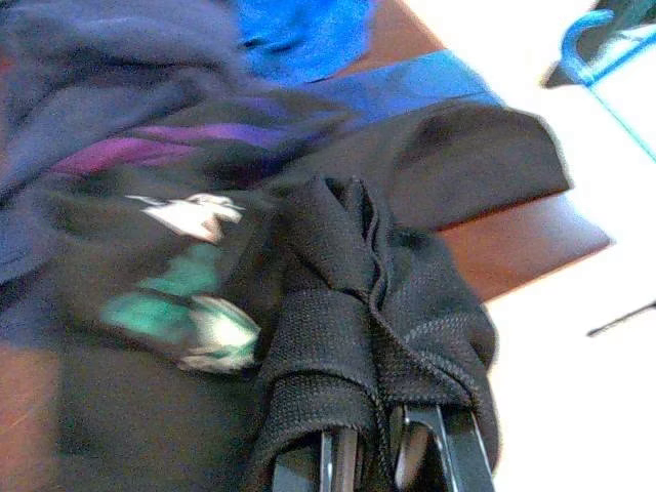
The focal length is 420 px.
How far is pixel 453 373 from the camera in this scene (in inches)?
2.78

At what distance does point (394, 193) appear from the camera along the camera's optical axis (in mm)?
226

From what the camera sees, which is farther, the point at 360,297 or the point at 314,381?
the point at 360,297

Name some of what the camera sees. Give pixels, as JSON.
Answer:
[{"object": "black garment", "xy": [360, 309]}]

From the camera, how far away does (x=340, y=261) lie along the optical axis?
0.331 feet

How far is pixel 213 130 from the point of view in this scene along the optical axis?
209mm

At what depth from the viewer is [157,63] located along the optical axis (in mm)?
261

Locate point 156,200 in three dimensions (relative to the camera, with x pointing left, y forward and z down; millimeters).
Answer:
(73, 175, -18)

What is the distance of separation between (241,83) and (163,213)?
149 millimetres

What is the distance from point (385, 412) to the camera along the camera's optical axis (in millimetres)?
69

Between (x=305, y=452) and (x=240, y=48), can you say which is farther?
(x=240, y=48)

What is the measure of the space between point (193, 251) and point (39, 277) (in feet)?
0.285

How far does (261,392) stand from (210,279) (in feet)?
0.312

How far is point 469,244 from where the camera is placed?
0.842ft

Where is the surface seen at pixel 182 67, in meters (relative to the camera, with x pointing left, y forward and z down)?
(0.094, 0.266, -0.113)

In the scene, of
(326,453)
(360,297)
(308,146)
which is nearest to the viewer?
(326,453)

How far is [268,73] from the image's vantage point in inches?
12.62

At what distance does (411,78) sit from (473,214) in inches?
5.81
